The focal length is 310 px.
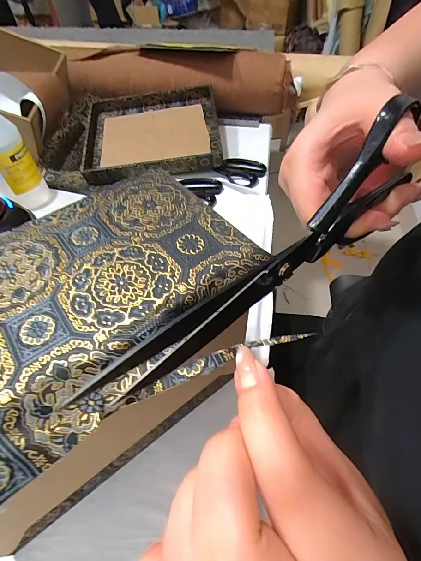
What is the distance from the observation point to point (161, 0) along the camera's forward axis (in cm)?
172.9

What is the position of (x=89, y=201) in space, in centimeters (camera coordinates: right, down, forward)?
(-8.5, -5.6, 22.0)

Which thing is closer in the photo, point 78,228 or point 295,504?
point 295,504

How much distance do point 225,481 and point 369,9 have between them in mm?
2125

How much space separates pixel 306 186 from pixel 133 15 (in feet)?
7.894

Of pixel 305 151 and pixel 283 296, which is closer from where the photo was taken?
pixel 305 151

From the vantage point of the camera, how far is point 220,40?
1.122 m

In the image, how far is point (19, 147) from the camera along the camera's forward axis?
48.8 cm

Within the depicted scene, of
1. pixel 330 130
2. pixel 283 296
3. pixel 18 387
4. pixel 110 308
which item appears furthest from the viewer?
pixel 283 296

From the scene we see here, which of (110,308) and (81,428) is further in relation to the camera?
(110,308)

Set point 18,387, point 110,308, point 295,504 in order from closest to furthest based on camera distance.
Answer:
1. point 295,504
2. point 18,387
3. point 110,308

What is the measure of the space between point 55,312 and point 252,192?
17.82 inches

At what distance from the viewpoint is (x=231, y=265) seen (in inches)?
7.16

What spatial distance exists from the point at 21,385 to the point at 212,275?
107mm

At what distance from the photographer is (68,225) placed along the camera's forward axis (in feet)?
0.673

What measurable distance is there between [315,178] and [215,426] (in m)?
0.252

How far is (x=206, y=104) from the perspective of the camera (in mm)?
651

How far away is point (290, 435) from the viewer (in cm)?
10.6

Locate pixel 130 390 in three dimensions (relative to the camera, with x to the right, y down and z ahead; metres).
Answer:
(-0.038, 0.053, 0.149)

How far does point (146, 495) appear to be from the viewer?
284 millimetres

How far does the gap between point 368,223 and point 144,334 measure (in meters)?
0.149

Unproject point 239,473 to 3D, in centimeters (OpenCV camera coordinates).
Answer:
(0.9, 6.0, 9.7)

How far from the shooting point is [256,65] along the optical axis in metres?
0.628
